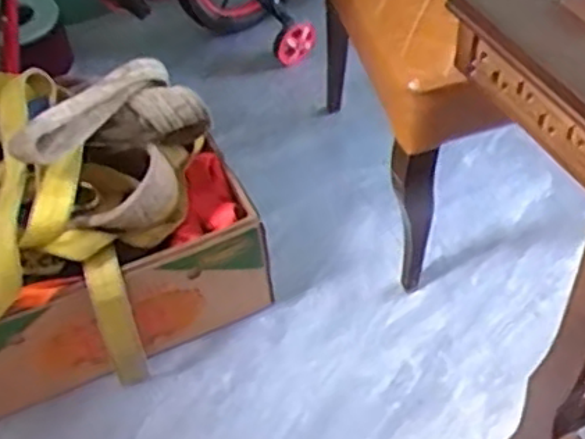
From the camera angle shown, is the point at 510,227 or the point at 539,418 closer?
the point at 539,418

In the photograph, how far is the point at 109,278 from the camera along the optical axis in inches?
45.27

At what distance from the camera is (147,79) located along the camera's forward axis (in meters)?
1.159

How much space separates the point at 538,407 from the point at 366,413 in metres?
0.345

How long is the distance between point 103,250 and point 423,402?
0.544 meters

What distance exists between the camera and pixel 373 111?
5.560 feet

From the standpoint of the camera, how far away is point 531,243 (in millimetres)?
1403

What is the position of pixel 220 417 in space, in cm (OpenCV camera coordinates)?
(-11.2, 30.7, 120.2)

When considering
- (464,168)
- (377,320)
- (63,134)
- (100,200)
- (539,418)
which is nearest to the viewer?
(539,418)

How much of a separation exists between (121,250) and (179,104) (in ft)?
0.766

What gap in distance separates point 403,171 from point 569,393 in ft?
1.279

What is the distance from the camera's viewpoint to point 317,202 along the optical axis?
1.488m

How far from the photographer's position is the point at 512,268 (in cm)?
137.3

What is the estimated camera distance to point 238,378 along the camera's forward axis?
4.122 feet

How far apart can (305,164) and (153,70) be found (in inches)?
25.76

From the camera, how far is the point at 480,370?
1.238m

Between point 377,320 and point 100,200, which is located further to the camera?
point 377,320

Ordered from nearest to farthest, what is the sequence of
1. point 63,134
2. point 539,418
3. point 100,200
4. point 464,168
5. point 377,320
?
point 539,418, point 63,134, point 100,200, point 377,320, point 464,168

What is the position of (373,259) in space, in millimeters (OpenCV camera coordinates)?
(148, 73, 1413)

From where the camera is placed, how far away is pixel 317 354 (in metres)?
1.271

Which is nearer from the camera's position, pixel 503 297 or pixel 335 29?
pixel 503 297

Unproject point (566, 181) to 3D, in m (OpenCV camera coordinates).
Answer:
(0.541, -0.076, 1.514)

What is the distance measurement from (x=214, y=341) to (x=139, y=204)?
12.57 inches
